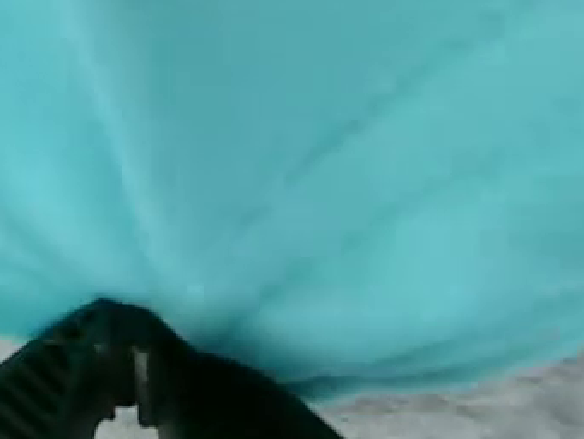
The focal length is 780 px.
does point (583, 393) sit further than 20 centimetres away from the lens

no

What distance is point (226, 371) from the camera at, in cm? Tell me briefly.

I'd estimate 11.1 centimetres.

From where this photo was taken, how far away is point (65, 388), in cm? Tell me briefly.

Somewhere near 10.2 centimetres.

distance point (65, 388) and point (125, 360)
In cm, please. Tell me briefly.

I'd say 1.3 centimetres.

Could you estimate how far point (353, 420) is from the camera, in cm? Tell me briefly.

About 12.3 centimetres.

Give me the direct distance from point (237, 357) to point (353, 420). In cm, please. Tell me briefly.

approx 2.3 centimetres

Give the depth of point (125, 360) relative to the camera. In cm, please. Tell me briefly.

Roughly 11.3 centimetres.

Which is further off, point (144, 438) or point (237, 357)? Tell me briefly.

I'd go with point (144, 438).

